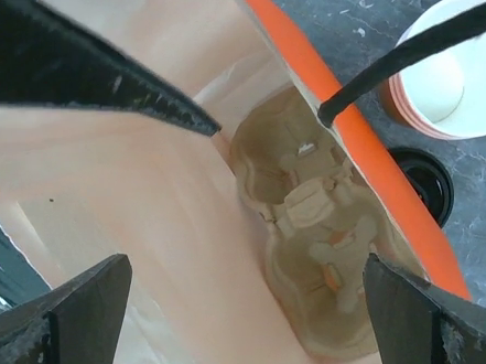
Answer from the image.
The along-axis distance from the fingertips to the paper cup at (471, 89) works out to 20.2 centimeters.
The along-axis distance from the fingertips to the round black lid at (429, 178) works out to 17.9 centimeters.
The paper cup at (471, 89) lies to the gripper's right.
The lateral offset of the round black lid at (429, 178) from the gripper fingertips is 15.7 centimeters right.
